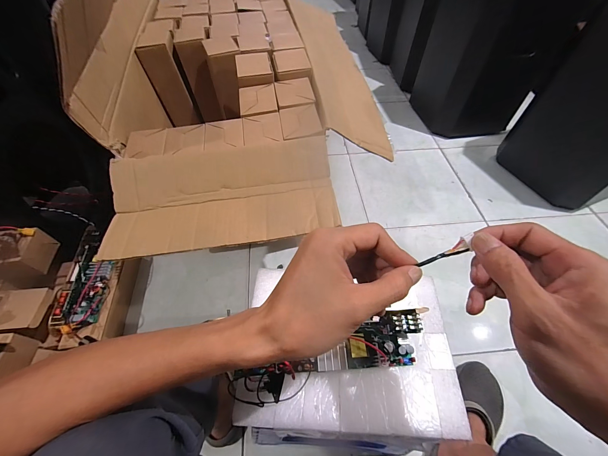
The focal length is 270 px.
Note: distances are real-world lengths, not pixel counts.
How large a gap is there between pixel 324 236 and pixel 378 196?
0.838m

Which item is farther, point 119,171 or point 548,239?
point 119,171

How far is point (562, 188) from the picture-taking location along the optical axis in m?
0.917

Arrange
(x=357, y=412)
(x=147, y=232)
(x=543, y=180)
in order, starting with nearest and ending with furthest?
(x=357, y=412)
(x=147, y=232)
(x=543, y=180)

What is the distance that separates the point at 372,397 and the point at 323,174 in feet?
1.169

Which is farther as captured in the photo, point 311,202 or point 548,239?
point 311,202

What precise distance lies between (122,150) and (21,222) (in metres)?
0.436

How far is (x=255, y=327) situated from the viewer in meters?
0.183

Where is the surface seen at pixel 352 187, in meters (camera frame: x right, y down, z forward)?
(0.183, -0.152, 1.001)

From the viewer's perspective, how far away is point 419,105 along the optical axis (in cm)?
122.1

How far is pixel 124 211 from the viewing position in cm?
46.8

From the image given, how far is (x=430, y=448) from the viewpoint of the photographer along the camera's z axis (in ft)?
1.738

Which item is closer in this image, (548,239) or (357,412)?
(548,239)

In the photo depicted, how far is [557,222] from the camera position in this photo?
912mm

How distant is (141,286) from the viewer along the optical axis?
76.2 cm

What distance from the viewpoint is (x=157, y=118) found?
2.335 feet

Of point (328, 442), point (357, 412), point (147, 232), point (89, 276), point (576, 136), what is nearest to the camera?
point (357, 412)

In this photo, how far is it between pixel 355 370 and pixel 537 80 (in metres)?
1.321

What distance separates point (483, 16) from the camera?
2.743 feet

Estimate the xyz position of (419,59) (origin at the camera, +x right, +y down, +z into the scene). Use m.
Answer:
(0.514, -0.749, 1.191)

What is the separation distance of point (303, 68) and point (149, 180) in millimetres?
405

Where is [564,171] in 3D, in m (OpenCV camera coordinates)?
(0.880, -0.190, 0.901)

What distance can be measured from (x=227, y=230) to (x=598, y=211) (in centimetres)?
123.3
